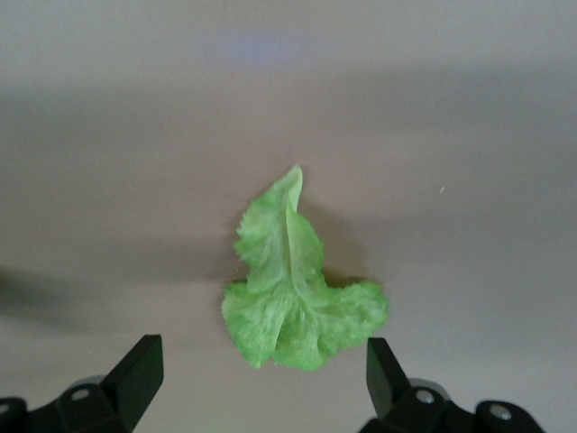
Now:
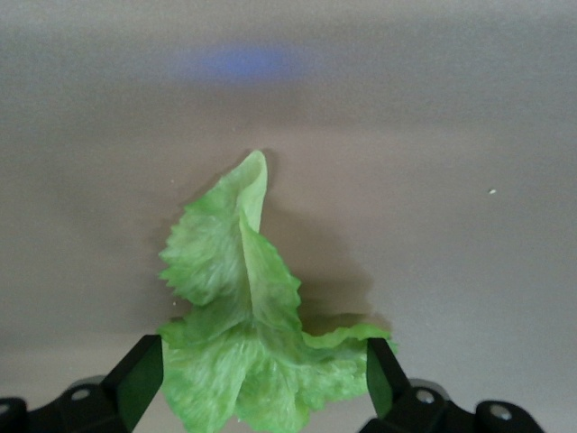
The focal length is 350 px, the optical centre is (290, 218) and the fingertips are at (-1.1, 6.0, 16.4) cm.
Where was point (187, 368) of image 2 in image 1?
[246, 311]
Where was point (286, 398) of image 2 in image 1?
[311, 338]
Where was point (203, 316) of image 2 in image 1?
[258, 274]
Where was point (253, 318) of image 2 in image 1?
[291, 276]
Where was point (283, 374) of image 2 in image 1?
[309, 321]
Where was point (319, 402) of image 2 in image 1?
[334, 349]
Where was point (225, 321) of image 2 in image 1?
[273, 278]
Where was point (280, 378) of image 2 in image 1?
[307, 323]
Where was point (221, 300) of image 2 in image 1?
[270, 263]
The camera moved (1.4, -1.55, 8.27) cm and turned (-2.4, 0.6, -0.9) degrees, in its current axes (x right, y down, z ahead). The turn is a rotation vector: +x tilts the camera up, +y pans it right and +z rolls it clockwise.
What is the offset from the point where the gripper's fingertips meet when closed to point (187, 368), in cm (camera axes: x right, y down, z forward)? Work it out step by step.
In image 1: (246, 311)
Lens distortion: small
With the camera's turn undone = (246, 311) rotated by (2.4, -0.6, 0.9) degrees = (241, 295)
Parallax in y = 295 − 368 = -73 px
Pixels from centre = 295 − 218 = 77 px
Depth = (focal length × move down − pixels from centre × move ahead) / parallax = (350 × (-1.55) − 77 × 8.27) / (-73) = (-542.5 − 636.79) / (-73) = -1179.29 / (-73) = 16.2 cm
Right of the camera = (x − centre x) × depth / focal length = (187 − 290) × 16.2 / 350 = -4.8 cm
Down from the camera = (y − centre y) × depth / focal length = (368 − 218) × 16.2 / 350 = 6.9 cm
Offset = (right, down, depth) − fingertips = (-4.8, 6.9, 16.2) − (-1.1, 6.0, 16.4) = (-3.7, 0.9, -0.2) cm
Between the fingers? maybe
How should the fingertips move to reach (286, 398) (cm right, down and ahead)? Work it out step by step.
In image 1: (311, 338)
Lens distortion: small
With the camera's turn undone = (311, 338) rotated by (2.4, -0.6, 0.9) degrees = (305, 322)
Parallax in y = 322 − 398 = -76 px
Pixels from centre = 322 − 218 = 104 px
Depth = (focal length × move down − pixels from centre × move ahead) / parallax = (350 × (-1.55) − 104 × 8.27) / (-76) = (-542.5 − 860.08) / (-76) = -1402.58 / (-76) = 18.5 cm
Right of the camera = (x − centre x) × depth / focal length = (286 − 290) × 18.5 / 350 = -0.2 cm
Down from the camera = (y − centre y) × depth / focal length = (398 − 218) × 18.5 / 350 = 9.5 cm
Offset = (right, down, depth) − fingertips = (-0.2, 9.5, 18.5) − (-1.1, 6.0, 16.4) = (0.9, 3.5, 2.1) cm
Between the fingers? no
